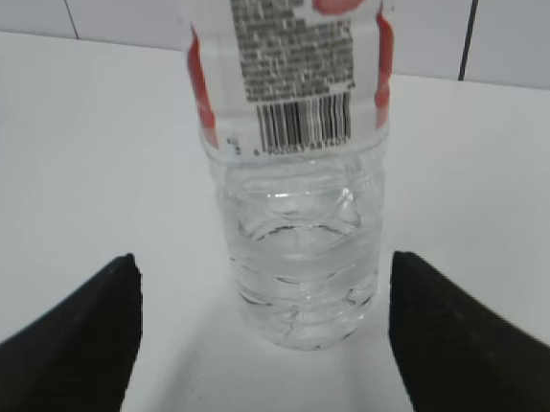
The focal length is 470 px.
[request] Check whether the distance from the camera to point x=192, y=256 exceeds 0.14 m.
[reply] Yes.
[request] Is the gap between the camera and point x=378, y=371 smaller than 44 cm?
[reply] Yes.
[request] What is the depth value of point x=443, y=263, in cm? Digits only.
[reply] 25.0
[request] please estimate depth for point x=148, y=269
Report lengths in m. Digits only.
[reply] 0.262
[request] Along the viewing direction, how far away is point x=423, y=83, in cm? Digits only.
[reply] 39.7
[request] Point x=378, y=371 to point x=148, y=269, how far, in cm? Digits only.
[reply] 13.2
